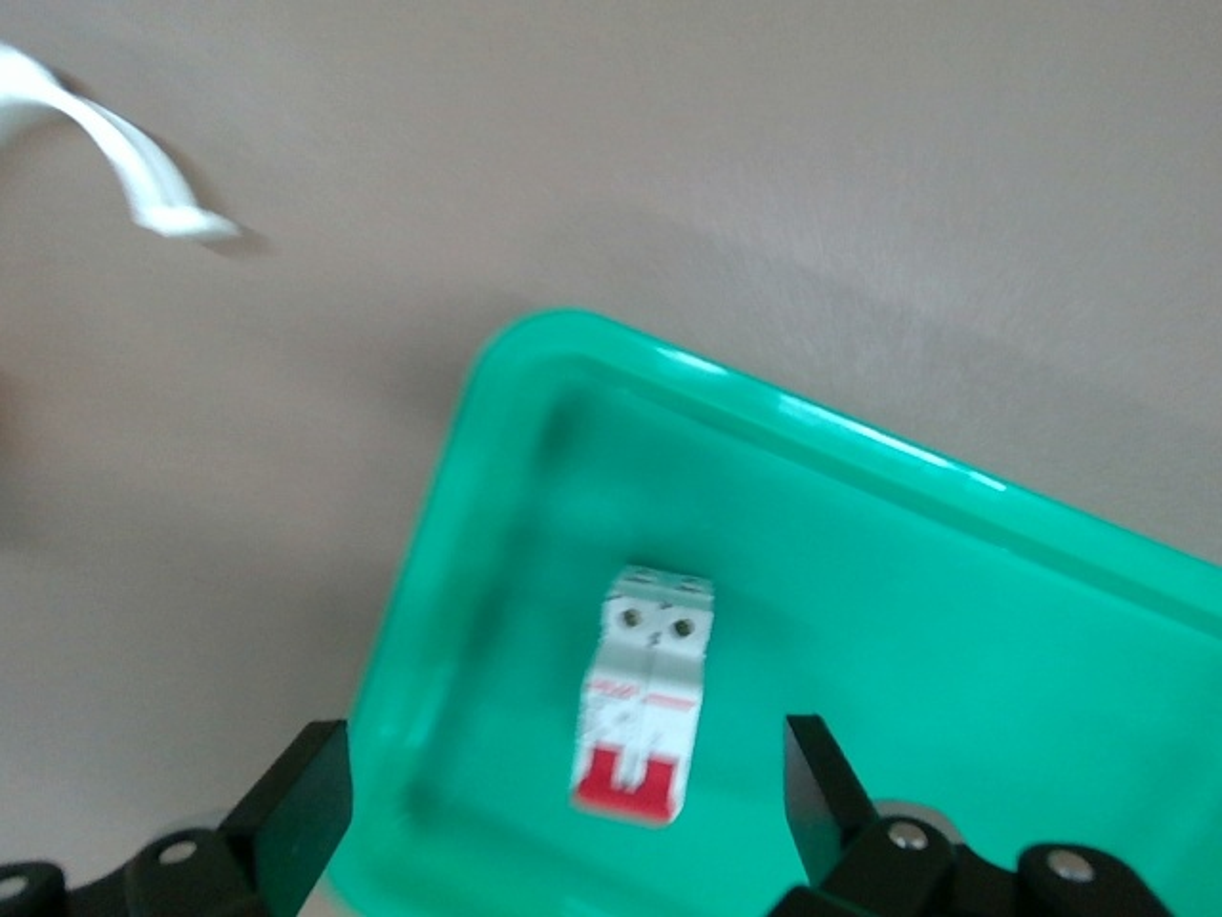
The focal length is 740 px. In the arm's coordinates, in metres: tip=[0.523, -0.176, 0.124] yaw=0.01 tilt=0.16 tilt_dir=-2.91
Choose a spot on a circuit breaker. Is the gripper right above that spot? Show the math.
Circuit breaker: pixel (642, 690)
Spot straight below the gripper: (619, 603)
Gap right in the image ≈ 0.011 m
Gap up in the image ≈ -0.020 m
Image right, in the arm's axes = (cos(yaw), sin(yaw)) = (cos(0.01), sin(0.01)) = (1.000, 0.010)
Image up, in the arm's axes = (-sin(yaw), cos(yaw)) = (-0.010, 1.000)
Move = gap right × image right + gap up × image up = 0.011 × (1.000, 0.010) + (-0.020) × (-0.010, 1.000) = (0.011, -0.020) m
New position = tip + move = (0.523, -0.176) + (0.011, -0.020) = (0.534, -0.196) m
Distance to move = √(0.011² + (-0.020)²) = 0.023 m
Lined up (within 0.02 m)? 0.023 ≥ 0.02, so no
